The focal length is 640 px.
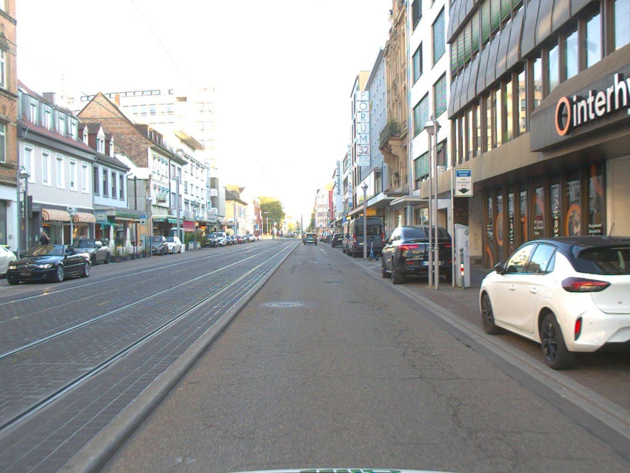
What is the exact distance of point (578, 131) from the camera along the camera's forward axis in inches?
477

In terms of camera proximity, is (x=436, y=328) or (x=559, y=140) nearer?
(x=436, y=328)

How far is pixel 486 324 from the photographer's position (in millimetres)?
10070

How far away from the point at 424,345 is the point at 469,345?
668 mm

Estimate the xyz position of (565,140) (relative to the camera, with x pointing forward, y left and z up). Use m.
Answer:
(12.75, -5.03, 1.84)

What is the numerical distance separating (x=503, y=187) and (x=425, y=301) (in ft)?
30.1

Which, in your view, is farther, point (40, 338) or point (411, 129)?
point (411, 129)

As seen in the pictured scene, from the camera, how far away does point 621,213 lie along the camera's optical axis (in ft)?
47.6

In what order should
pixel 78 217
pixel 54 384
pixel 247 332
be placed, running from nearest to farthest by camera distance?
pixel 54 384, pixel 247 332, pixel 78 217

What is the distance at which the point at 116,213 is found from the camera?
48353 mm

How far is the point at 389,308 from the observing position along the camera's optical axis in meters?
13.2

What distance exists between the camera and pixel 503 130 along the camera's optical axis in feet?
73.2

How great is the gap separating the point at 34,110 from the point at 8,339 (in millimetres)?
34823

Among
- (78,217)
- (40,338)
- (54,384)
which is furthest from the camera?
(78,217)

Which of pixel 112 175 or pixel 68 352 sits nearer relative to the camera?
pixel 68 352

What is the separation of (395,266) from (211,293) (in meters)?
5.83

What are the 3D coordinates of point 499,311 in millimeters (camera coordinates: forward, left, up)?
(9435, -2735, -1066)

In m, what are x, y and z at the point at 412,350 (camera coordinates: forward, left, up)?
(8.58, -1.32, -1.46)

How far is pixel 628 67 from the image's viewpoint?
10165 millimetres

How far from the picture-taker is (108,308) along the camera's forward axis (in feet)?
42.6

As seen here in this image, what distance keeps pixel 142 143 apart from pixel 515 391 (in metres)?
63.9

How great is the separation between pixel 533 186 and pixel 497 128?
4466 mm

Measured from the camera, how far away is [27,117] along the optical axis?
128ft
